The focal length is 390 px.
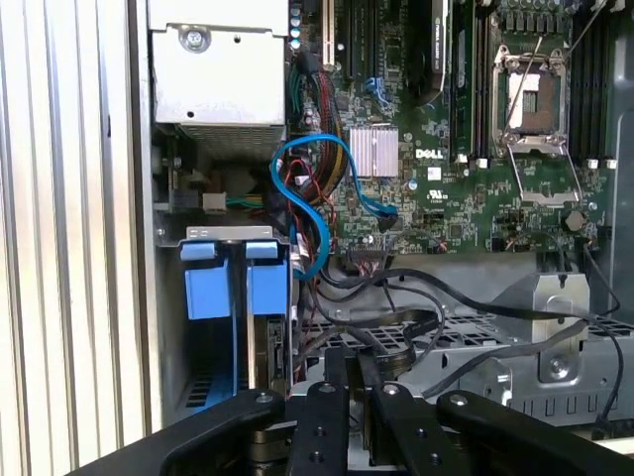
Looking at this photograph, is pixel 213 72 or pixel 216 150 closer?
pixel 213 72

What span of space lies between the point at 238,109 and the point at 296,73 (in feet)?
0.394

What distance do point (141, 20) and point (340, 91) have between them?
19.6 centimetres

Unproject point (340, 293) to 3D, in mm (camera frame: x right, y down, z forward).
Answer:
(22, 46, 364)

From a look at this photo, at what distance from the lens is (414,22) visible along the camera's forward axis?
1.075 ft

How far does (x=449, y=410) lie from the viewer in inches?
3.80

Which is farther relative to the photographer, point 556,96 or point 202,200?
point 556,96

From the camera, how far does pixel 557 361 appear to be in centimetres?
30.3

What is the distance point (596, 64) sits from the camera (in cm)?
37.4

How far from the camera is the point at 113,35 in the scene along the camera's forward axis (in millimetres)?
331

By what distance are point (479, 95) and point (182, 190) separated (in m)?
0.282

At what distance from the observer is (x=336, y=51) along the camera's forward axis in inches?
13.19

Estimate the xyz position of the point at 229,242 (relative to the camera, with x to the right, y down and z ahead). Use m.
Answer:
(-0.047, 0.000, 0.211)

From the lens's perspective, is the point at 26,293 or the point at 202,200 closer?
the point at 202,200

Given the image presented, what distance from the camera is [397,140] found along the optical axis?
35.3 centimetres

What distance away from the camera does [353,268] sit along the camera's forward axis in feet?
1.176

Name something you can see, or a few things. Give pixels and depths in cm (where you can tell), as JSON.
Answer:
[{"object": "motherboard", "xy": [466, 189], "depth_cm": 36.7}, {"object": "blue cable", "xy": [322, 236]}]

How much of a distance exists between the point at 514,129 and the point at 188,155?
0.301 metres
